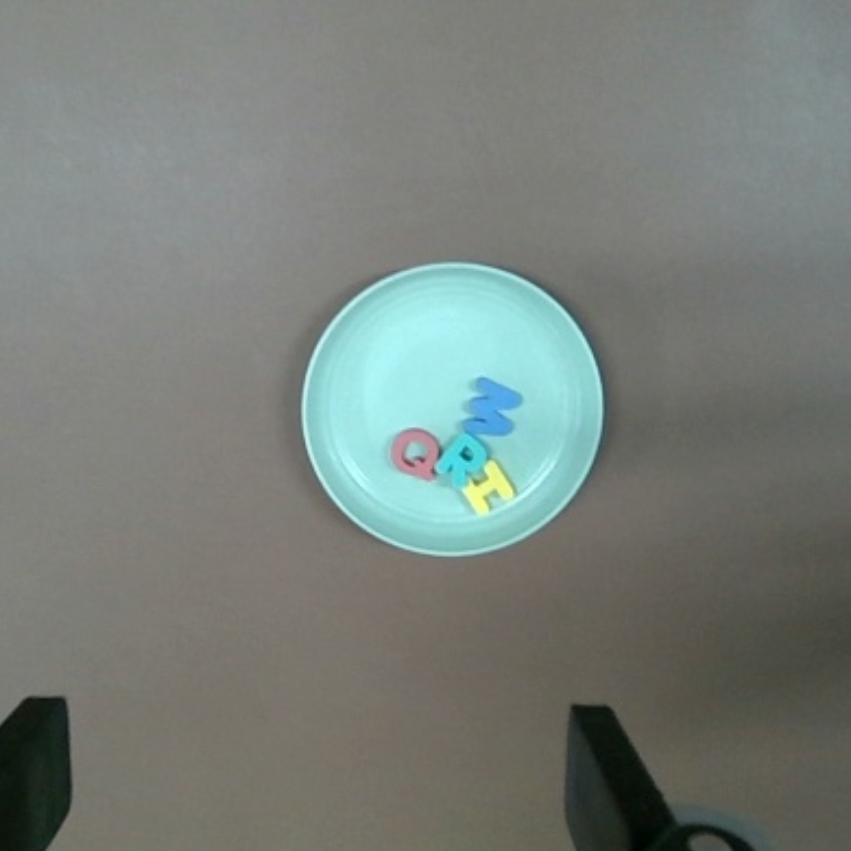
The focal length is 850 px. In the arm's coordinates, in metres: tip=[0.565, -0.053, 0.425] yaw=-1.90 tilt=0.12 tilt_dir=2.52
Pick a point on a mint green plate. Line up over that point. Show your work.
Mint green plate: at (398, 363)
Spot straight below the gripper: (379, 394)
Offset right in the image ≈ 0.014 m
Offset up in the image ≈ 0.021 m
Image right, in the arm's axes = (cos(yaw), sin(yaw)) = (cos(-1.90), sin(-1.90)) = (-0.323, -0.946)
Image up, in the arm's axes = (-sin(yaw), cos(yaw)) = (0.946, -0.323)
Move = offset right × image right + offset up × image up = 0.014 × (-0.323, -0.946) + 0.021 × (0.946, -0.323) = (0.015, -0.020) m
Goal = tip + move = (0.565, -0.053) + (0.015, -0.020) = (0.580, -0.073) m
Distance to move = √(0.015² + (-0.020)²) = 0.025 m
Lined up before the move (within 0.02 m)? 0.025 ≥ 0.02, so no
